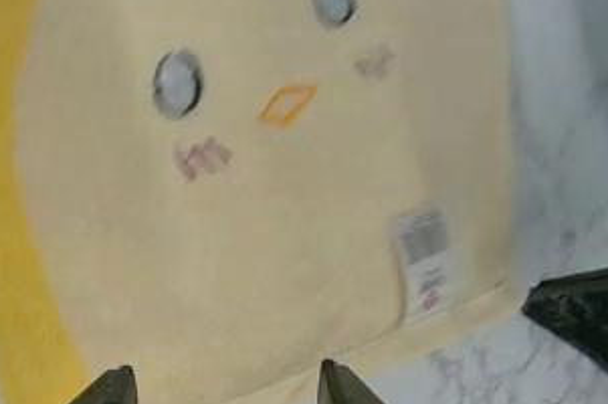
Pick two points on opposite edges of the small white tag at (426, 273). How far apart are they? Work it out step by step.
Physical size: about 4.8 cm
Endpoints: (419, 210), (431, 314)
Apparent size = sqrt((431 - 419)^2 + (314 - 210)^2) = 105 px
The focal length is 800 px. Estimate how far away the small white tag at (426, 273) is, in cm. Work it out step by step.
Distance = focal length * physical size / apparent size = 800 * 4.8 / 105 = 36.6 cm
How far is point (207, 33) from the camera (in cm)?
27.8
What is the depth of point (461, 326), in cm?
36.7
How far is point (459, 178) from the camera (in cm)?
35.2
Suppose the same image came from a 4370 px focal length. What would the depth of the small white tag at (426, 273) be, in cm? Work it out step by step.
Distance = focal length * physical size / apparent size = 4370 * 4.8 / 105 = 199.8 cm
